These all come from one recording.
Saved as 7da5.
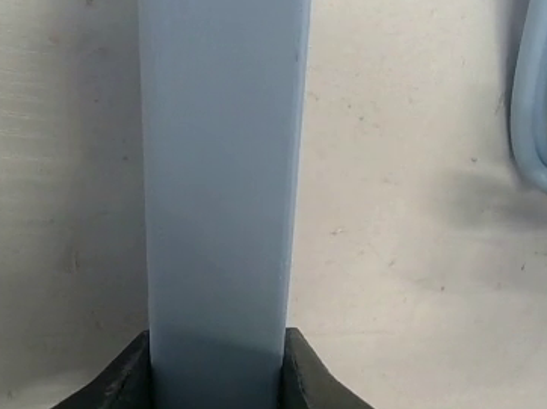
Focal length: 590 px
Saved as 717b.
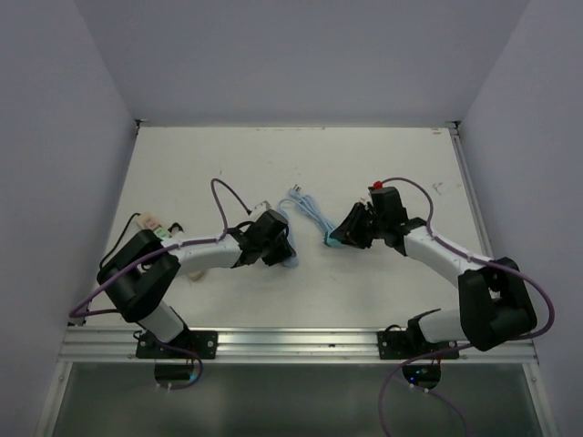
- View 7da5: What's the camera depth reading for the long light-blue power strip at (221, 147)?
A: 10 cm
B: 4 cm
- A
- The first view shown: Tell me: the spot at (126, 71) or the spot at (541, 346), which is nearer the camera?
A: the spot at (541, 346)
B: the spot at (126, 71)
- B
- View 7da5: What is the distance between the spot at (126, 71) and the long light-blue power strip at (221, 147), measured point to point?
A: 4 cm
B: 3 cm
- A
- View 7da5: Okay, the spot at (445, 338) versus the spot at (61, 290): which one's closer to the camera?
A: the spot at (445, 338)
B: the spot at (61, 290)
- B
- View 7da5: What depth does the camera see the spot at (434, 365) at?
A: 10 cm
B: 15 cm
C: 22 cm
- C
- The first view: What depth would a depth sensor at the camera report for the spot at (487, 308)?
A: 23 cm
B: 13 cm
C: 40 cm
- A
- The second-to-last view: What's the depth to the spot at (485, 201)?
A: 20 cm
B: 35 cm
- A
